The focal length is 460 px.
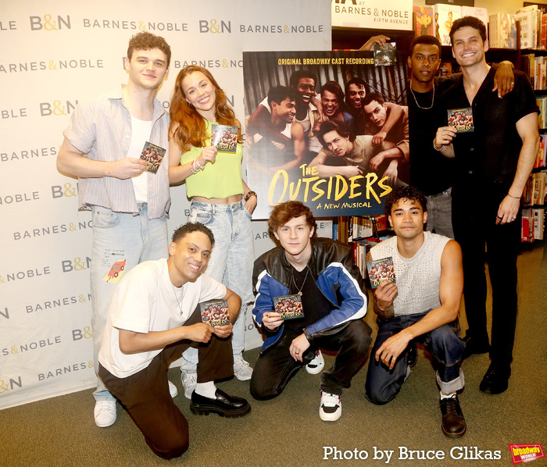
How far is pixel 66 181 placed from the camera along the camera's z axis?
2818 mm

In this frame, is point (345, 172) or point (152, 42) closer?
point (152, 42)

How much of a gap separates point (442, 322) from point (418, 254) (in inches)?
15.8

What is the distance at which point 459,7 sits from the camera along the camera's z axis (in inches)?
193

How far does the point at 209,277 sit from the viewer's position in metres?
2.59

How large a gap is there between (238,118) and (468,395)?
2.28m

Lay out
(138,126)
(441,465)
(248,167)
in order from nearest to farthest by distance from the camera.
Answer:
1. (441,465)
2. (138,126)
3. (248,167)

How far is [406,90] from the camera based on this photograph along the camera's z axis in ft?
10.2

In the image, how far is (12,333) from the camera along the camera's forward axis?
110 inches

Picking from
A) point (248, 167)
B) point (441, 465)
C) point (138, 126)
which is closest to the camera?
point (441, 465)

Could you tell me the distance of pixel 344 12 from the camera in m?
4.17

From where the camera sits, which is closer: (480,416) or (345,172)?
(480,416)

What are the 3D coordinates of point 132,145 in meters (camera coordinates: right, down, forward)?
(-0.77, -0.48, 2.52)

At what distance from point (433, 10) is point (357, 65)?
2.26 metres

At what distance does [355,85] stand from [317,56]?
311 mm

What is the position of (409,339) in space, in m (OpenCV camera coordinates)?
(0.70, 0.54, 2.37)

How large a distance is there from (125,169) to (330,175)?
52.2 inches

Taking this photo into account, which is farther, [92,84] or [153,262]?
[92,84]

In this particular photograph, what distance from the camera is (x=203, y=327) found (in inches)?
91.4

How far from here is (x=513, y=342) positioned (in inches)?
106

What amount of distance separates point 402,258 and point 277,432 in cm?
117

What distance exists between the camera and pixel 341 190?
10.1 feet

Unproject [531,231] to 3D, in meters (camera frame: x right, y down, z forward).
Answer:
(3.28, -0.02, 5.89)
